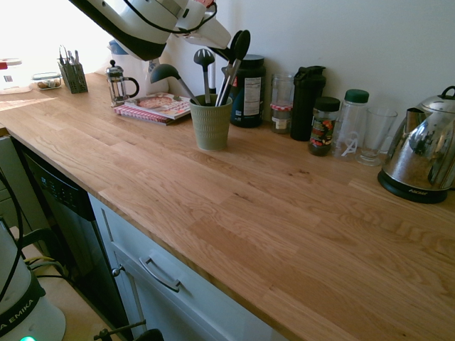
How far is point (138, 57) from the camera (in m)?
0.570
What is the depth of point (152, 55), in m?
0.565
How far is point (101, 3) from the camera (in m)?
0.455
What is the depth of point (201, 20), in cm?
62.6
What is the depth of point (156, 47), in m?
0.561
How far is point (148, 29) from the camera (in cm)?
53.5
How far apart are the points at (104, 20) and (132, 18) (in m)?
0.065
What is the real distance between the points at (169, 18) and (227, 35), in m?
0.156
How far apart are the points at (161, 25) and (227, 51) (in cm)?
25.9
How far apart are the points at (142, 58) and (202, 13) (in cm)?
17.1
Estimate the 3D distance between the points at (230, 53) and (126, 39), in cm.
32.5
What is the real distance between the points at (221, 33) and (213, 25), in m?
0.025
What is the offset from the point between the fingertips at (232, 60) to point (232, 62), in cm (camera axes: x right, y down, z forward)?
-0.2, 1.0, -1.1
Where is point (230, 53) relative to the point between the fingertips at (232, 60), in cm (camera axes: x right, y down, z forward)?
-0.6, -0.7, -2.8
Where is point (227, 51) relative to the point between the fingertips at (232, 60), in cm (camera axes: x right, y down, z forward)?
-1.4, -0.8, -3.8
